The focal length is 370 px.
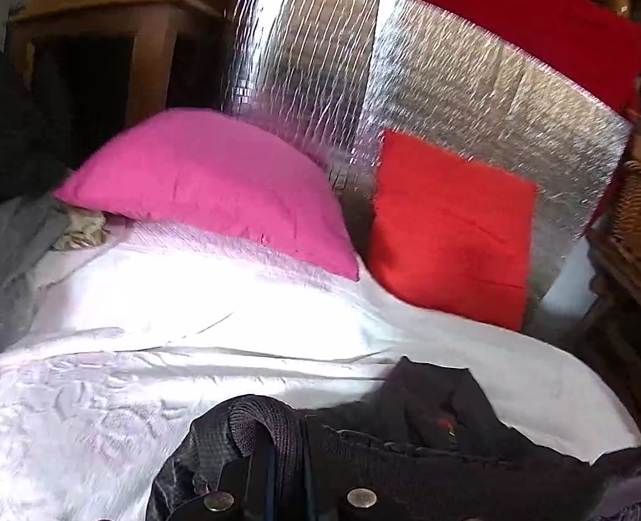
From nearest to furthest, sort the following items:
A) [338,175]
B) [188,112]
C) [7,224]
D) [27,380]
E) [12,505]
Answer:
[12,505] < [27,380] < [7,224] < [188,112] < [338,175]

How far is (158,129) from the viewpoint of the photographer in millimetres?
456

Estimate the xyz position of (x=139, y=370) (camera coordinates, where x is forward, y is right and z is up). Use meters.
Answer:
(0.374, -0.206, -0.119)

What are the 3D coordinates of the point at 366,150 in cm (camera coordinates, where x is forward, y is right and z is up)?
(86.0, 11.1, 26.4)

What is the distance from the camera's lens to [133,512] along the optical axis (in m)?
0.219

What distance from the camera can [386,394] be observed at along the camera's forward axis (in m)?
0.401

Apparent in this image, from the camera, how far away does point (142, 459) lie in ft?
0.885

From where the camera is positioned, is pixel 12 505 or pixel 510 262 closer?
pixel 12 505

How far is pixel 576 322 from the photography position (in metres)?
1.031

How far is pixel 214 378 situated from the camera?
0.386 meters

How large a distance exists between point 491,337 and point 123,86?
0.842 m

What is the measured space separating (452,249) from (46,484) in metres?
0.763

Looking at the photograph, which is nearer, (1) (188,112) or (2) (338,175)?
(1) (188,112)

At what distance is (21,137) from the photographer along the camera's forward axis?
0.341 meters

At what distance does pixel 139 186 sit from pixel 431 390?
43.6 cm

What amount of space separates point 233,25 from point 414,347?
780 mm

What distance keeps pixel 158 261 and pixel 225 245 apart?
0.094m

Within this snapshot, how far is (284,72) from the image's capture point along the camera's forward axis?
781 millimetres

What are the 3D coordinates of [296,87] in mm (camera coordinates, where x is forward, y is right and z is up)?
(798, -46, 405)

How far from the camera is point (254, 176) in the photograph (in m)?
0.450

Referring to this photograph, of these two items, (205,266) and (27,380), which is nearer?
(27,380)

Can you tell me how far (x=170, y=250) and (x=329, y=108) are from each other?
53.9cm

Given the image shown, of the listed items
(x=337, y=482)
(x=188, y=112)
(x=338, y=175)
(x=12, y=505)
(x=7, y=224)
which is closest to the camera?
(x=337, y=482)
